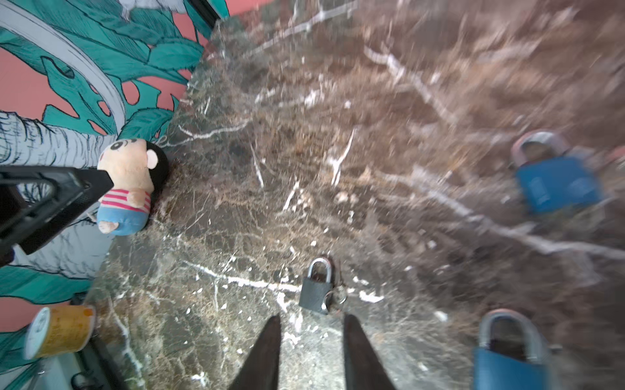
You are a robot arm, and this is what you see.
Need depth of the spot at pixel <58, 302> from the camera. Give it in cm. Answer: 47.2
Say which is more distant from the camera: the spot at pixel <172, 294> or the spot at pixel <78, 145>. Answer: spot at pixel <78, 145>
Camera-to-spot at pixel <341, 254> range? Give it in cm. Answer: 23.3
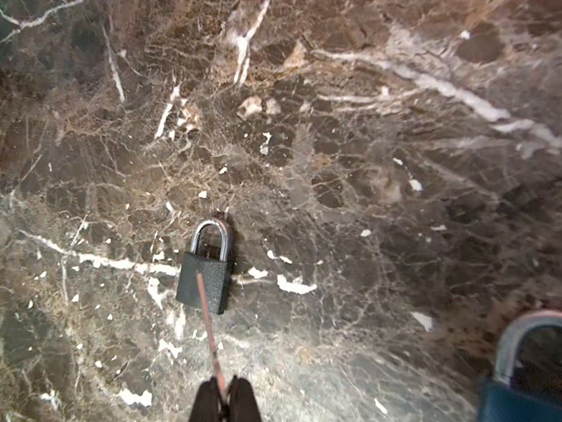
Need depth of the spot at pixel <48, 255> from the camera. Give it in cm. Answer: 26.8
Say which is more distant from the camera: the spot at pixel <122, 129> or the spot at pixel <281, 280>. Answer: spot at pixel <122, 129>
Camera-to-spot at pixel <385, 170> range? Give it in cm. Answer: 16.7
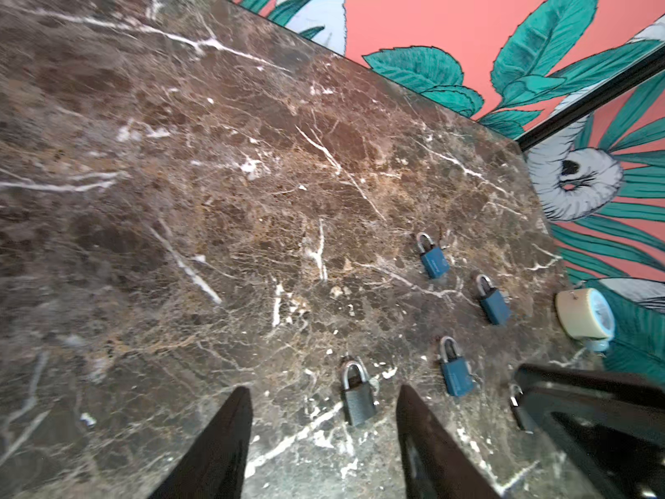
Need depth of the spot at pixel <457, 357> from the camera. Give it in cm. Answer: 37.2
Say which is more distant from the camera: the spot at pixel <61, 180> or the spot at pixel <95, 58>. Answer: spot at pixel <95, 58>
Camera-to-spot at pixel <311, 391> range? Give it in cm. Answer: 26.6
